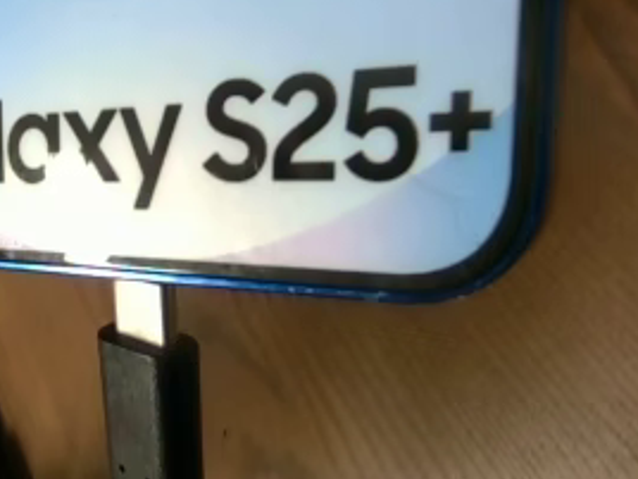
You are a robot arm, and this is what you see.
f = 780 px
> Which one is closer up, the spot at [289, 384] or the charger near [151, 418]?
That's the charger near [151, 418].
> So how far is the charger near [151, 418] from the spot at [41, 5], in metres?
Estimated: 0.047 metres.
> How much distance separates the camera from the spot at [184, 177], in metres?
Approximately 0.075 metres.
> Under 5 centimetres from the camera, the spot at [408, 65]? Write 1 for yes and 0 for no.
0
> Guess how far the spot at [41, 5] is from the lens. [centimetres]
The camera is 8.0 centimetres from the spot at [41, 5].
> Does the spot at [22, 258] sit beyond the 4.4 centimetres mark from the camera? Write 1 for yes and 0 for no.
1
